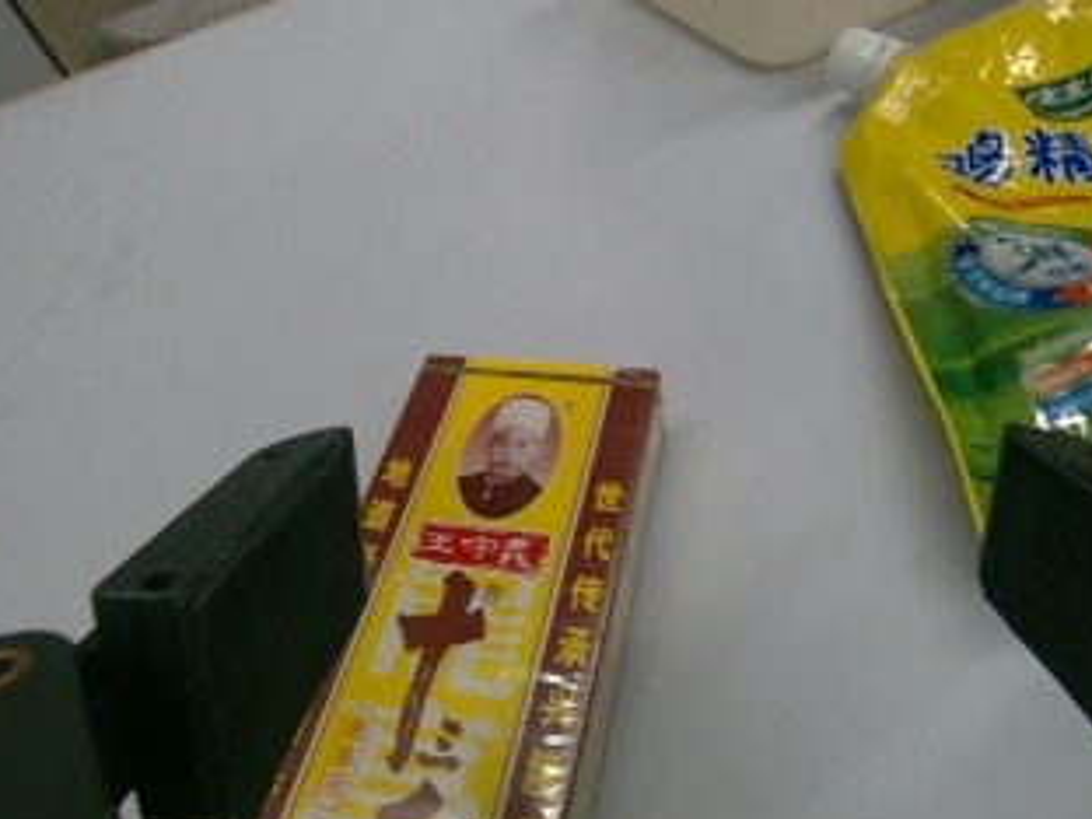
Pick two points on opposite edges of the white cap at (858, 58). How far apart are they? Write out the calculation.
Real span ≈ 1.9 cm
Endpoints: (834, 44), (882, 72)
Span in the image = √((882 − 834)² + (72 − 44)²) = 56 px
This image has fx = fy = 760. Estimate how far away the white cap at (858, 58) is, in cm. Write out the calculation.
Depth = focal length × real span / span in the image = 760 × 1.9 / 56 = 25.8 cm
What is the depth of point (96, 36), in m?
1.234
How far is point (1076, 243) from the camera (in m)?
0.186
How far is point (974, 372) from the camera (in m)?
0.168
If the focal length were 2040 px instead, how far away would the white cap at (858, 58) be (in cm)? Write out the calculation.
Depth = focal length × real span / span in the image = 2040 × 1.9 / 56 = 69.2 cm
